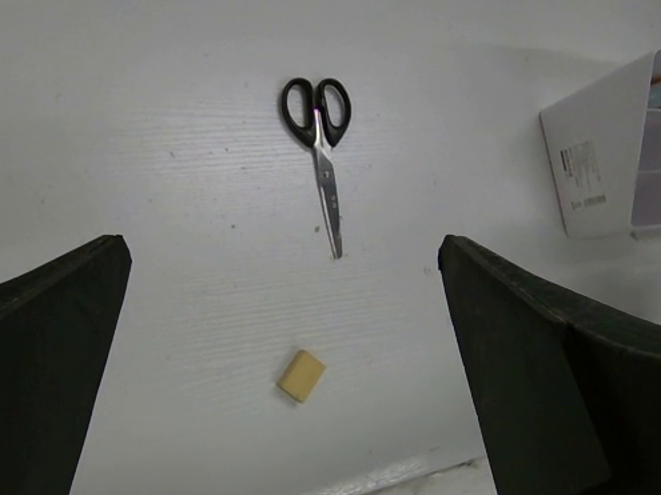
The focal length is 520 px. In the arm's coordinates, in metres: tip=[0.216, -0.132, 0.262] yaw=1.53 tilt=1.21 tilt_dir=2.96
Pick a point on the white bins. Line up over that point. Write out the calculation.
White bins: pixel (601, 162)
Going straight down, the gripper lands at: (175, 309)
Error right in the picture ≈ 0.378 m
Error up in the picture ≈ 0.137 m
Picture right, in the arm's axes = (cos(yaw), sin(yaw)) = (cos(1.53), sin(1.53)) = (0.041, 0.999)
Picture up, in the arm's axes = (-sin(yaw), cos(yaw)) = (-0.999, 0.041)
Move = error right · picture right + error up · picture up = 0.378 · (0.041, 0.999) + 0.137 · (-0.999, 0.041) = (-0.121, 0.383) m
Goal = tip + move = (0.216, -0.132) + (-0.121, 0.383) = (0.095, 0.251) m
Length of the move = √((-0.121)² + 0.383²) = 0.402 m
Lined up before moving (within 0.02 m)? 0.402 ≥ 0.02, so no
